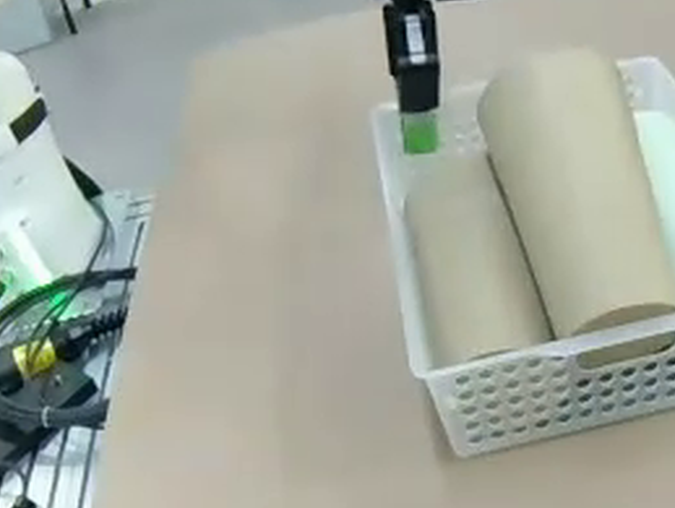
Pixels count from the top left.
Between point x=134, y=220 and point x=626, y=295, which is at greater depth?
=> point x=134, y=220
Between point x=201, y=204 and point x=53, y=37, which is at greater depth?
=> point x=53, y=37
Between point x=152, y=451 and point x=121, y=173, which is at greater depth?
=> point x=121, y=173
